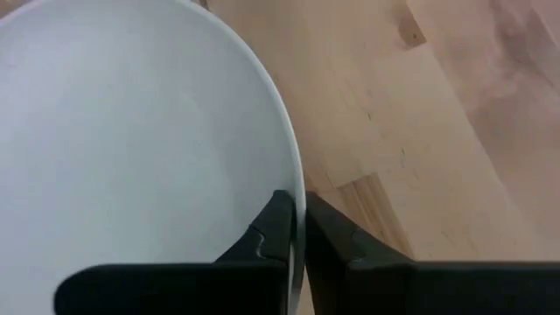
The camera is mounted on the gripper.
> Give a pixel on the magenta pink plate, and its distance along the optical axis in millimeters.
I can't spot any magenta pink plate.
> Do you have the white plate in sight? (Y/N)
Y
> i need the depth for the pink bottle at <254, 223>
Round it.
I don't see the pink bottle anywhere in the frame.
